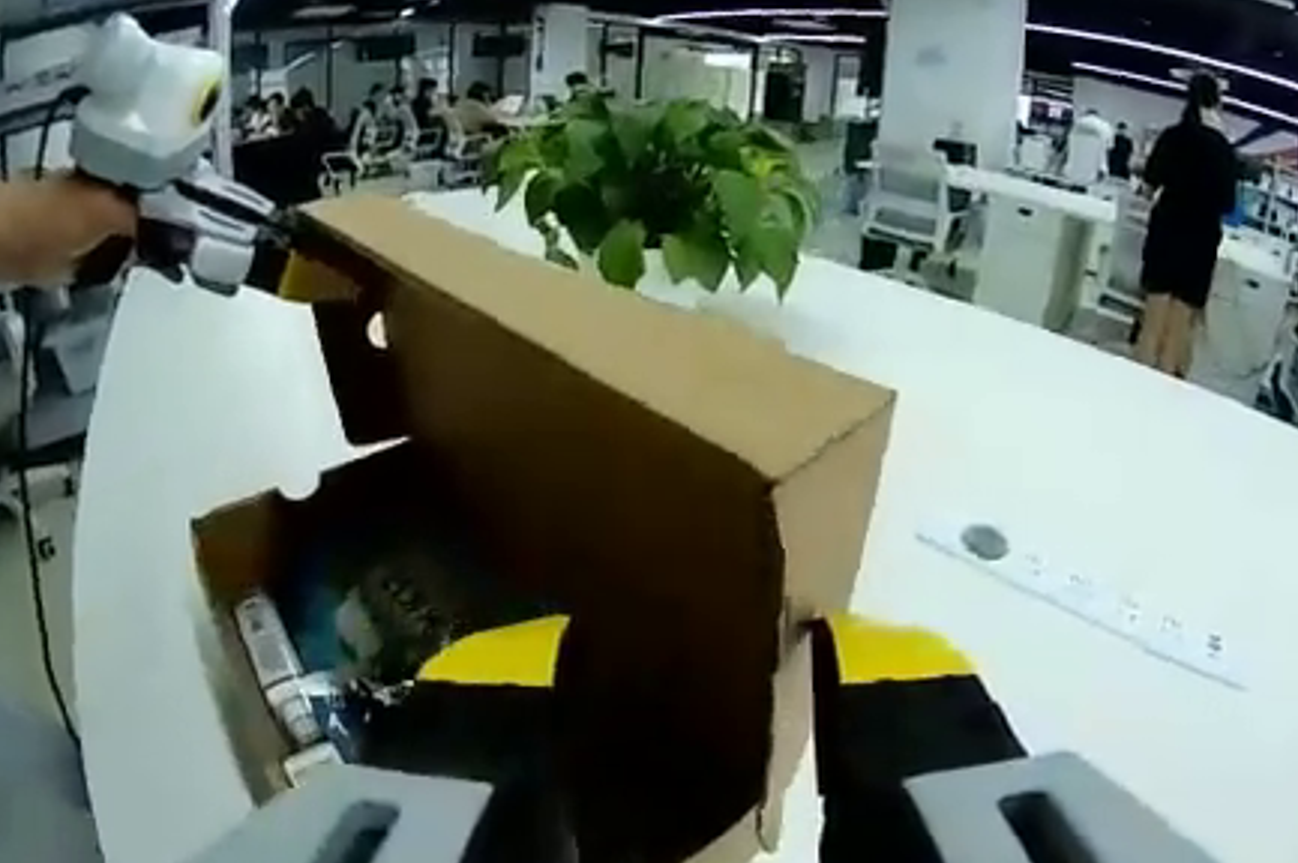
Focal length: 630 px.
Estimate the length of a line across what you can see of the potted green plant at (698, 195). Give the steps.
Real size ≈ 37.8 cm
Edge pixels: (487, 177), (816, 206)
Size in the image = √((816 - 487)² + (206 - 177)²) = 330 px
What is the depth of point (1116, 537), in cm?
42.7
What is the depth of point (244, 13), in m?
4.541
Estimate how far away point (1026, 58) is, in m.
5.360
